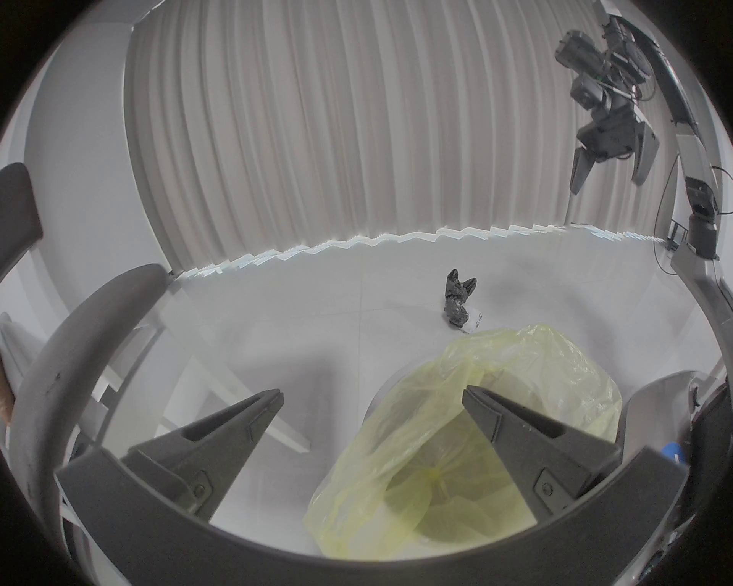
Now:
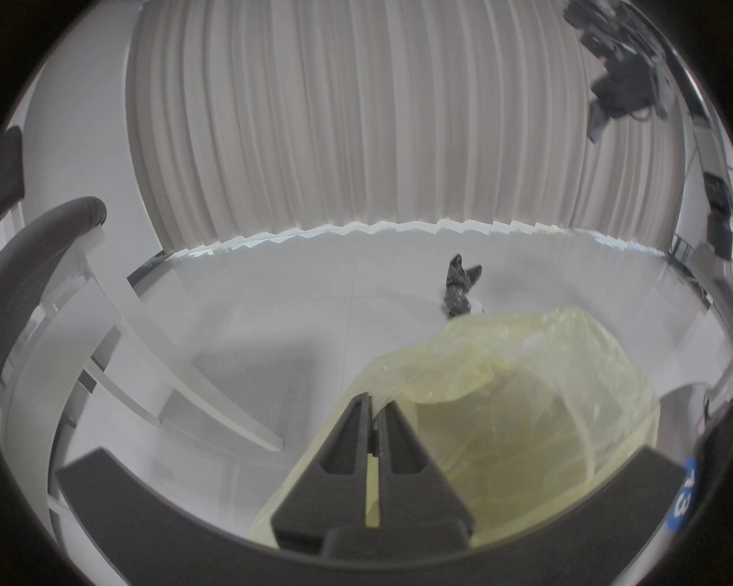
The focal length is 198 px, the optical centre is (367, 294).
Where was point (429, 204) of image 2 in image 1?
[427, 215]
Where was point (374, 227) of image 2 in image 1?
[376, 239]
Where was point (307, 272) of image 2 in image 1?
[316, 289]
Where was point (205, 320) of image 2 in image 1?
[225, 339]
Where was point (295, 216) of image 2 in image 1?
[300, 233]
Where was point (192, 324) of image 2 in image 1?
[212, 343]
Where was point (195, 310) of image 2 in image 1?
[213, 329]
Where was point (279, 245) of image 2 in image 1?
[285, 262]
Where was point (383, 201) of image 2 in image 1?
[383, 214]
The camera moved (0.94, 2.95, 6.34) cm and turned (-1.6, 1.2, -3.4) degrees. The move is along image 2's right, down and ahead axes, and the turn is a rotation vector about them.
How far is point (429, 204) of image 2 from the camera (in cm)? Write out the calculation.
In image 1: (427, 215)
Lens distortion: small
Without the rotation = (427, 215) rotated by (1.6, -1.2, 3.4) degrees = (428, 213)
Shift in y = 213 - 204 = 9 px, too small to triangulate
Depth ≈ 112.2 cm
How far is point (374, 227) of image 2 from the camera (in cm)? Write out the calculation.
In image 1: (376, 239)
Lens distortion: small
Without the rotation = (376, 239) rotated by (1.6, -1.2, 3.4) degrees = (375, 234)
Shift in y = 234 - 227 = 7 px, too small to triangulate
Depth ≈ 121.4 cm
